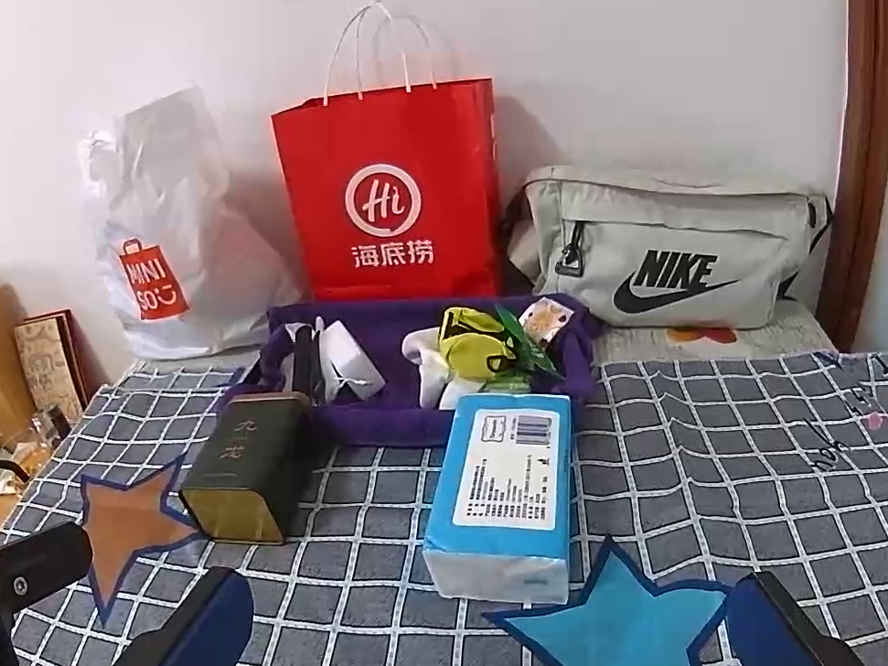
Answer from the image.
Query: So which one is bigger in real life, the grey Nike pouch or the blue tissue pack?
Result: the grey Nike pouch
Query: Which way must the grey Nike pouch move to be centred horizontally in the photo, right or left?
Result: left
Query: To reach the blue tissue pack, does the grey Nike pouch need to go left or right, judging by the image?
Result: left
Query: Which direction on screen, down or up, brings the blue tissue pack to the grey Nike pouch?
Result: up
Query: Camera-relative depth: does the blue tissue pack move closer or farther to get to the grey Nike pouch?
Result: farther
